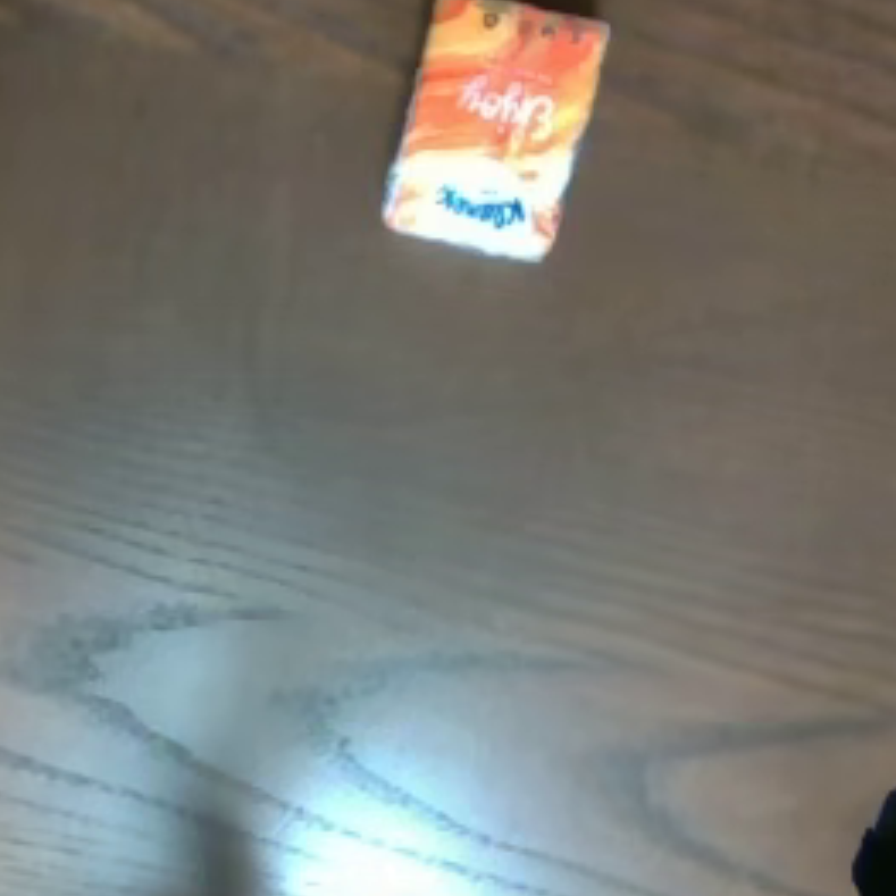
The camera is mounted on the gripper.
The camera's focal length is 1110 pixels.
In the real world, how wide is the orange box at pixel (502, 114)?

5.3 centimeters.

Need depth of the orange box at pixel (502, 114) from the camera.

33.5 centimeters.

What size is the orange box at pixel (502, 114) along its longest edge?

7.5 centimeters.

